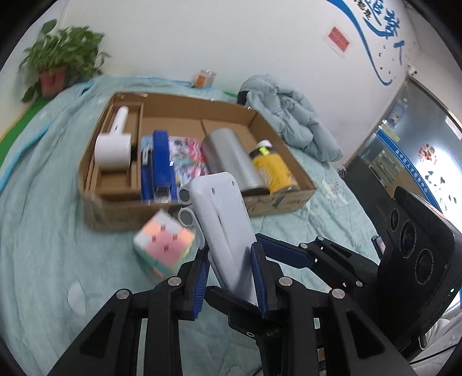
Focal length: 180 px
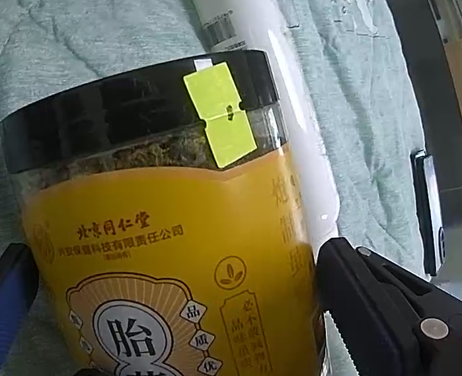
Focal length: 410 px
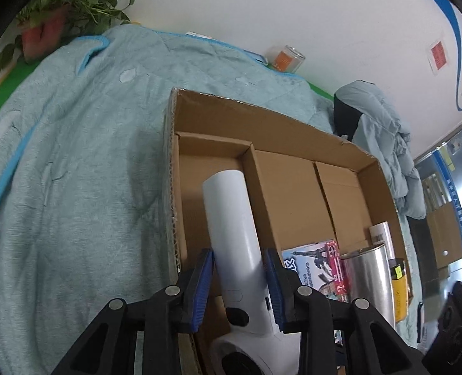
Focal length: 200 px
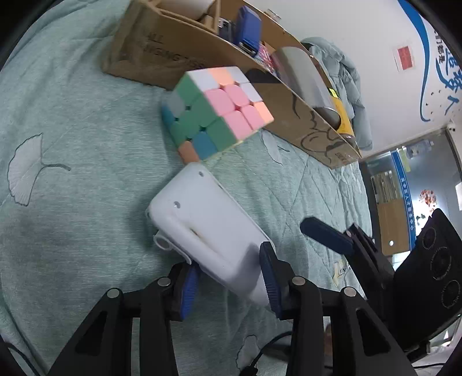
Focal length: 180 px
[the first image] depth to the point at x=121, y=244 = 0.230 metres.
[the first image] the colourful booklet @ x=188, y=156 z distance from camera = 0.345 metres.
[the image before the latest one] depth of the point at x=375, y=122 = 0.422 metres.
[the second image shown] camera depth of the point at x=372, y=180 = 0.380 metres.
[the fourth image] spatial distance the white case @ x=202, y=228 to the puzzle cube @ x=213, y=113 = 0.072 metres.
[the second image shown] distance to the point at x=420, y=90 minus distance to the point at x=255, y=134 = 2.296 metres.
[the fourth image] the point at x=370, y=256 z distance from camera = 0.128 metres.
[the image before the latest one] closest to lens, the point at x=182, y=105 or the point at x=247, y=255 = The point at x=247, y=255.
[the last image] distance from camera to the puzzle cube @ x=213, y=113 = 0.104 metres.
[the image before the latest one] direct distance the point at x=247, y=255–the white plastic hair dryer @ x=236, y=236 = 0.013 metres.
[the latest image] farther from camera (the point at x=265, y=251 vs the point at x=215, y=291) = The point at x=215, y=291.
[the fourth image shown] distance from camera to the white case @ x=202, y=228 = 0.100 metres.
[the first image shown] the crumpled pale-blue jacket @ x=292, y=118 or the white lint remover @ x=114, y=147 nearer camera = The white lint remover.
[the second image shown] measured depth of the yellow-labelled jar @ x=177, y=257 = 0.091 metres.
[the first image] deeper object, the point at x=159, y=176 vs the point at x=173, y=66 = The point at x=173, y=66.
